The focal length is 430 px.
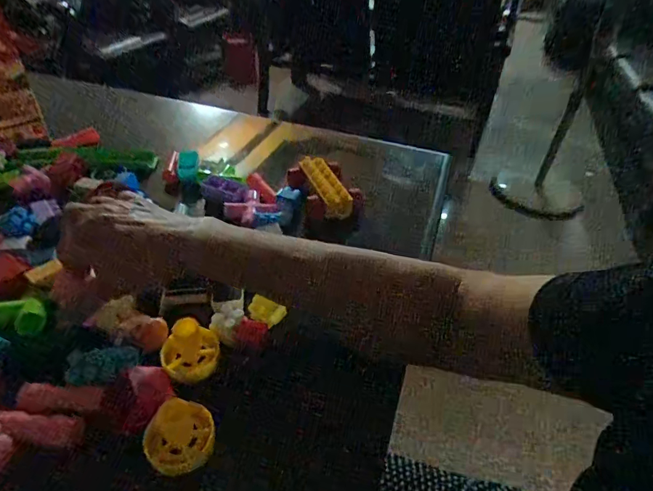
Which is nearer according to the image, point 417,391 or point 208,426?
point 208,426

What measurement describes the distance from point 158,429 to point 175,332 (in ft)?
0.24

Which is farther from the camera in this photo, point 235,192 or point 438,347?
point 235,192

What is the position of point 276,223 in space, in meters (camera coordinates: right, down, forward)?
(-0.052, -0.023, 0.443)

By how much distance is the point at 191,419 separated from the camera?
28.6 cm

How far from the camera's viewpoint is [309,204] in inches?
18.51

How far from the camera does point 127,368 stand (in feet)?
1.01

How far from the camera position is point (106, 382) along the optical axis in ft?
1.00

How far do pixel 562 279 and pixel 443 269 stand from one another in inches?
3.04

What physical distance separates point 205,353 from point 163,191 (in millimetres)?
279

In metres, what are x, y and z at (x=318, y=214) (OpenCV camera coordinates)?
(-0.008, -0.034, 0.464)

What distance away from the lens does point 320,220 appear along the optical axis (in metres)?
0.46

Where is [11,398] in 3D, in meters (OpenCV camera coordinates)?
(-0.211, 0.102, 0.288)

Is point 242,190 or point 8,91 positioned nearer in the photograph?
point 242,190

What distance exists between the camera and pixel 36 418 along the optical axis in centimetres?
28.3

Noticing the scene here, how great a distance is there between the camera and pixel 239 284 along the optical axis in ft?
1.13

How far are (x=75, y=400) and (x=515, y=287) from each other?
0.32 m

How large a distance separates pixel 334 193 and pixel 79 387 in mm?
295

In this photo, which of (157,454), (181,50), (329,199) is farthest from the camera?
(181,50)

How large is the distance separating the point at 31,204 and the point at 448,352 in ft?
1.42

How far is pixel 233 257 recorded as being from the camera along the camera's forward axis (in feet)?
1.09

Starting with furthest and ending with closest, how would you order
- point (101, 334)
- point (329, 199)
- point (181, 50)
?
1. point (181, 50)
2. point (329, 199)
3. point (101, 334)

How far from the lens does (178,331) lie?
1.071 ft
